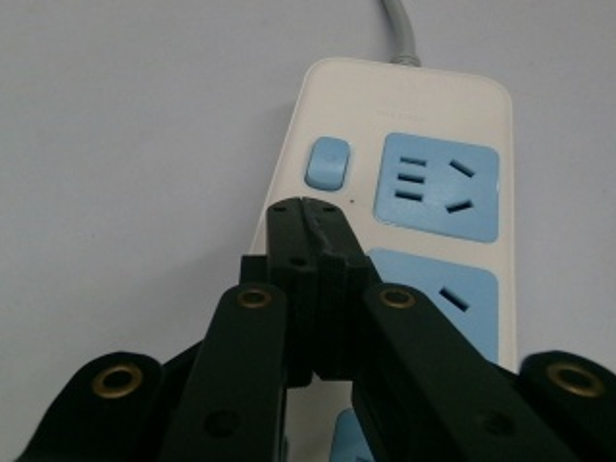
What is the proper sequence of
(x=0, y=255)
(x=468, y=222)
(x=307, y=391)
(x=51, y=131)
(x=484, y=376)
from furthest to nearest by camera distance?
(x=51, y=131)
(x=0, y=255)
(x=468, y=222)
(x=307, y=391)
(x=484, y=376)

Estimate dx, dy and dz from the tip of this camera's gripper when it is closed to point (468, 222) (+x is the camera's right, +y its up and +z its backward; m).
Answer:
(0.044, 0.004, -0.008)

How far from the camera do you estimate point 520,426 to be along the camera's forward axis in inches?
2.03

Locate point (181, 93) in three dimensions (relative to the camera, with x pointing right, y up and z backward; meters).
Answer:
(-0.057, 0.063, -0.185)

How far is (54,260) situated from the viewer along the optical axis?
0.478 feet

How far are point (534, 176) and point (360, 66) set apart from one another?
78mm

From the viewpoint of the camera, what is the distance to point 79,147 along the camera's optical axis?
17.0 centimetres

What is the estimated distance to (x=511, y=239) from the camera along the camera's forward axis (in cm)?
11.9

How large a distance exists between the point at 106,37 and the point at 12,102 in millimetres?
57

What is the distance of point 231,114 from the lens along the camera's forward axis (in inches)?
7.05

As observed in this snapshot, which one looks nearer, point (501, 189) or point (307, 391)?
point (307, 391)

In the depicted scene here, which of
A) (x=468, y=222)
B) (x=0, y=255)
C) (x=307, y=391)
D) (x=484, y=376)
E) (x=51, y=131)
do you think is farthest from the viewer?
(x=51, y=131)

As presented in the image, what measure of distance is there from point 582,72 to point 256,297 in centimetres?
19.1

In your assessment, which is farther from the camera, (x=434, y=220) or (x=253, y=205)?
(x=253, y=205)

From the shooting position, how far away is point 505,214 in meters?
0.123

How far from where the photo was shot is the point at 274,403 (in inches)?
2.06

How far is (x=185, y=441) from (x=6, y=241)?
14.6cm

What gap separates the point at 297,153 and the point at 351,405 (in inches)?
3.00

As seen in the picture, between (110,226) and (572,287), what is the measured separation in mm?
163

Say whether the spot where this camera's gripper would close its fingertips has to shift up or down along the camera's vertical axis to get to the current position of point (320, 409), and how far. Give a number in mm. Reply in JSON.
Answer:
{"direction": "down", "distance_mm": 34}

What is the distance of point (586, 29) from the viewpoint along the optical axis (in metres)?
0.204

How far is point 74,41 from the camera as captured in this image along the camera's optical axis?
0.663 feet

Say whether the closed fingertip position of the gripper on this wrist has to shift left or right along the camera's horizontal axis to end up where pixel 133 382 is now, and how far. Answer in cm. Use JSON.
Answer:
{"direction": "left", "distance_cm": 2.5}

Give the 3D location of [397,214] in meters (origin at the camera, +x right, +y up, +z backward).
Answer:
(0.025, 0.005, -0.121)

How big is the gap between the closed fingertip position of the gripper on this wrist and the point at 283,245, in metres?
0.027

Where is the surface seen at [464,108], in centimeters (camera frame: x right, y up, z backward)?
(5.1, 4.0, -14.2)
